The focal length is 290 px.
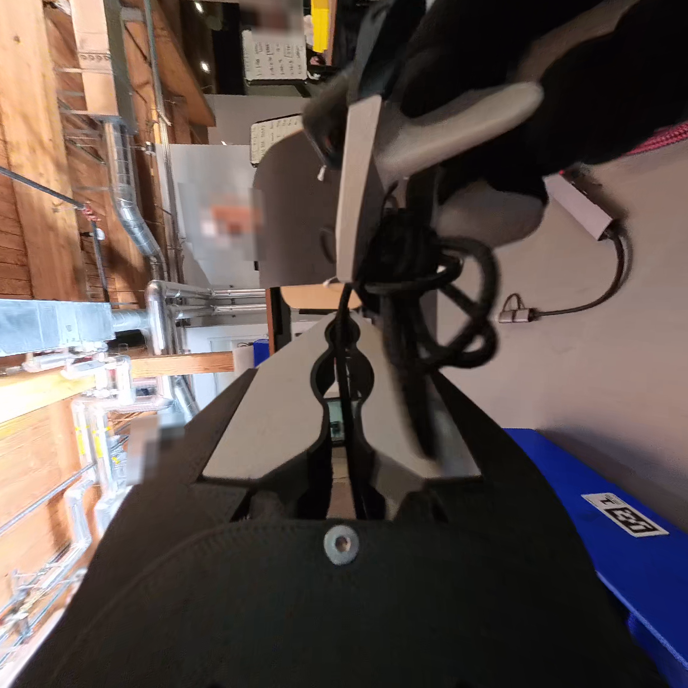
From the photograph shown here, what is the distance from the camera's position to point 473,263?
18.15 inches

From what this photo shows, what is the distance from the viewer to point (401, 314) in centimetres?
8.6

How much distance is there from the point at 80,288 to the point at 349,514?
3624mm

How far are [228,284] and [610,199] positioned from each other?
15.948ft

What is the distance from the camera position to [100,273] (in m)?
2.738

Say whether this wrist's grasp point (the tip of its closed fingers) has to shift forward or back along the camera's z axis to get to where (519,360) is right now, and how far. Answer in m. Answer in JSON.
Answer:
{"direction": "forward", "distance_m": 0.217}

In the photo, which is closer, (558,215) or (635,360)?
(635,360)

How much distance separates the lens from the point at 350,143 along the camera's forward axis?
9.8 centimetres

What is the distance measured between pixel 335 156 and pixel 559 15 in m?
0.136

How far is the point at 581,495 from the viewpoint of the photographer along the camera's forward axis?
0.237 metres

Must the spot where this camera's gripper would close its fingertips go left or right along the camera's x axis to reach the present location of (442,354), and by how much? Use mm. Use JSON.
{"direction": "right", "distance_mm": 27}

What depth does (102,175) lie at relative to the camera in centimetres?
363.2

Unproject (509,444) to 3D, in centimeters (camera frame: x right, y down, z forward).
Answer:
(4.0, 2.5, 7.0)

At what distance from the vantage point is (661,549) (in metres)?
0.192

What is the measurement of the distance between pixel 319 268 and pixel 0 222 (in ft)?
11.391

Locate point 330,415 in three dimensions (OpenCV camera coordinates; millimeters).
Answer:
(-217, 1188, 4798)

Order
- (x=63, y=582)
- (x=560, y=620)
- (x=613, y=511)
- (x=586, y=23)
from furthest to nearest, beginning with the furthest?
(x=63, y=582)
(x=613, y=511)
(x=586, y=23)
(x=560, y=620)

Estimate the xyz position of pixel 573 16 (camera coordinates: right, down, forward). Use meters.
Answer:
(0.068, -0.097, 0.086)

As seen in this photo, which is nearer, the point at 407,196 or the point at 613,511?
the point at 407,196

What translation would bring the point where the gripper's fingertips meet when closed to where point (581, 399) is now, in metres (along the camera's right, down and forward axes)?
(0.234, 0.070, 0.133)

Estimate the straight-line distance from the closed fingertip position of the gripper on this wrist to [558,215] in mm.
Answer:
294

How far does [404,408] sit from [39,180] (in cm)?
389.5

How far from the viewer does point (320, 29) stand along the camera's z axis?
2.053 meters

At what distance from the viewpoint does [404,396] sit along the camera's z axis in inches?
3.30

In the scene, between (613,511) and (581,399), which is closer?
(613,511)

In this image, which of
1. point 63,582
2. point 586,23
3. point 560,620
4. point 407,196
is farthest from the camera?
point 63,582

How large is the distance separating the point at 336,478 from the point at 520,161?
3749 millimetres
